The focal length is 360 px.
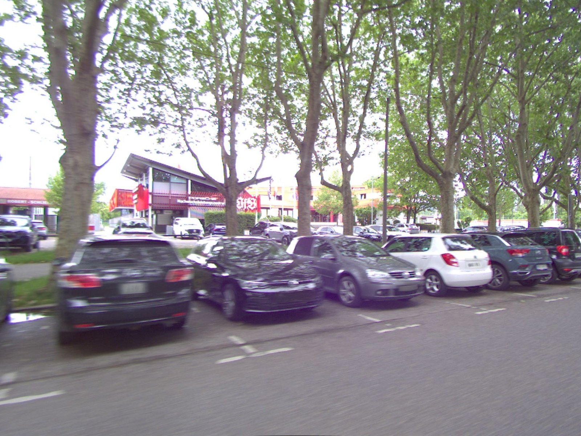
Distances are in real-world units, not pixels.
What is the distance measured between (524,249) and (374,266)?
4.81 m

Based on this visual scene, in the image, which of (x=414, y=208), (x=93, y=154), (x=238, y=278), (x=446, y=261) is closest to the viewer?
(x=238, y=278)

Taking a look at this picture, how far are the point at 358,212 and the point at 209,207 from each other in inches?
853

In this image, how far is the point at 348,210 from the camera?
70.0ft

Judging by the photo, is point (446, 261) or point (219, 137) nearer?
point (446, 261)

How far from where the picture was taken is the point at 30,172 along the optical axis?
131 feet

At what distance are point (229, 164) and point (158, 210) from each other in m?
25.6

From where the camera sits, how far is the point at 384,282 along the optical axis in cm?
690

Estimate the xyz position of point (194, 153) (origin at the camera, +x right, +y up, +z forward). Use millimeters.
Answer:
(-4989, 3198, 18707)

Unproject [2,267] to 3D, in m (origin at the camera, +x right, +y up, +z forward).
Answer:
(-4.29, -0.71, 5.43)

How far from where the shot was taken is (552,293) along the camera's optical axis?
8.44 metres

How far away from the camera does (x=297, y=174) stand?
11.5 meters

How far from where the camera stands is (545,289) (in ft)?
29.6

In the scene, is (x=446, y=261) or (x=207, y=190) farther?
(x=207, y=190)

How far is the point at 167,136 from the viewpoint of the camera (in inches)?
859

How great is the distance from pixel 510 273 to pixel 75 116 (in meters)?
11.6

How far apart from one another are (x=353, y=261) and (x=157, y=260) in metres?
3.98

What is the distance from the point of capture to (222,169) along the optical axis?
1706cm

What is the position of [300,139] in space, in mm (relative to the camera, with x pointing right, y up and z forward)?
(342, 2479, 11723)

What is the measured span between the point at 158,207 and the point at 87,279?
1500 inches

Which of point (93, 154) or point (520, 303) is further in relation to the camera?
point (93, 154)

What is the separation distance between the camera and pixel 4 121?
55.2ft

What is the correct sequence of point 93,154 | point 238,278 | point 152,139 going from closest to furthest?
1. point 238,278
2. point 93,154
3. point 152,139
